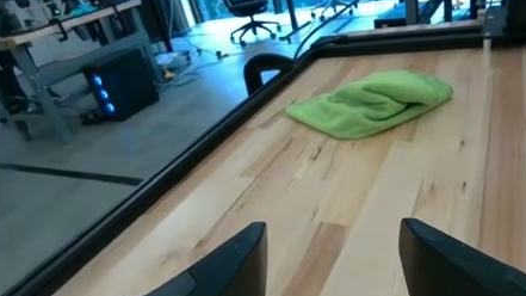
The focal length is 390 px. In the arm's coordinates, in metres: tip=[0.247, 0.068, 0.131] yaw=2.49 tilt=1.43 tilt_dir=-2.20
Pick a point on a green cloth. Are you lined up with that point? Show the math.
Green cloth: pixel (389, 98)
Where the gripper would land if lowered straight down: below the picture
Gap right in the picture ~ 0.084 m
Gap up in the picture ~ 0.352 m
Picture right, in the arm's axes = (cos(yaw), sin(yaw)) = (cos(2.49), sin(2.49)) = (-0.795, 0.606)
Picture up, in the arm's axes = (-sin(yaw), cos(yaw)) = (-0.606, -0.795)
Move = gap right * picture right + gap up * picture up = 0.084 * (-0.795, 0.606) + 0.352 * (-0.606, -0.795) = (-0.280, -0.229) m
Goal = tip + move = (0.247, 0.068) + (-0.280, -0.229) = (-0.033, -0.161) m
Distance to move = sqrt((-0.280)**2 + (-0.229)**2) = 0.362 m
Lined up (within 0.02 m)? 0.362 >= 0.02, so no
